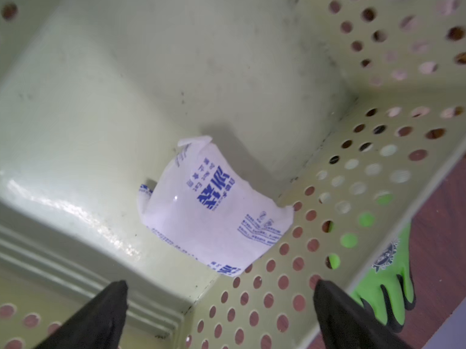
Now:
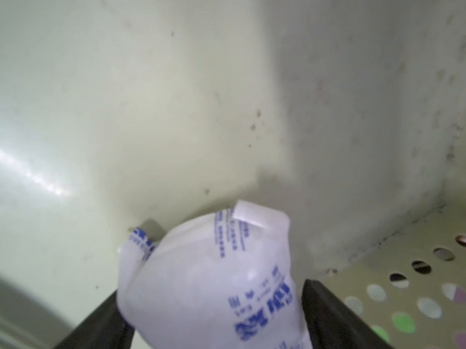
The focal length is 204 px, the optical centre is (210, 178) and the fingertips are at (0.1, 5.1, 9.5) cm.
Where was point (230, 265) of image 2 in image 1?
[182, 167]
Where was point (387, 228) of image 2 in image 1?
[320, 131]
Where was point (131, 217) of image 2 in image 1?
[137, 183]
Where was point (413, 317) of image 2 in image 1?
[343, 174]
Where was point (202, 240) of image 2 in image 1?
[171, 168]
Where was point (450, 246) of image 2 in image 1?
[363, 121]
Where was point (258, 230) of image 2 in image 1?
[190, 145]
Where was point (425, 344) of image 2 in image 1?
[351, 184]
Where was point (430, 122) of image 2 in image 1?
[299, 49]
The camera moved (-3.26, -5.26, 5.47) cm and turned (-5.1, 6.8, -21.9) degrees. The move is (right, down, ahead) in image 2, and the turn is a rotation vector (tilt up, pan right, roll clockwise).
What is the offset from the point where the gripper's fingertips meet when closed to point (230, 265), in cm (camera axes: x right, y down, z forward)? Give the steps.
Same point in image 1: (182, 167)
Lens distortion: small
Without the rotation = (182, 167) rotated by (5.1, -6.8, 21.9) degrees = (167, 134)
Disparity in y = 134 - 265 = -131 px
Pixels from centre = 134 - 178 = -44 px
Depth = (focal length * move down - pixels from centre * move ahead) / disparity = (204 * (-5.26) - (-44) * 5.47) / (-131) = (-1073.04 - (-240.68)) / (-131) = -832.36 / (-131) = 6.4 cm
Right of the camera: about 0.6 cm
Down from the camera: about 2.5 cm
From the fingertips = (right, down, depth) - fingertips = (0.6, 2.5, 6.4) - (0.1, 5.1, 9.5) = (0.5, -2.6, -3.1) cm
Between the fingers? no
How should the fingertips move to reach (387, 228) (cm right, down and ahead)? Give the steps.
Same point in image 1: (320, 131)
Lens distortion: small
Without the rotation = (320, 131) rotated by (5.1, -6.8, 21.9) degrees = (305, 154)
Disparity in x = 305 - 387 = -82 px
Pixels from centre = 305 - 210 = 95 px
Depth = (focal length * move right - pixels from centre * move ahead) / disparity = (204 * (-3.26) - 95 * 5.47) / (-82) = (-665.04 - 519.65) / (-82) = -1184.69 / (-82) = 14.4 cm
Right of the camera: about 12.5 cm
Down from the camera: about 3.3 cm
From the fingertips = (right, down, depth) - fingertips = (12.5, 3.3, 14.4) - (0.1, 5.1, 9.5) = (12.4, -1.8, 4.9) cm
Between the fingers? no
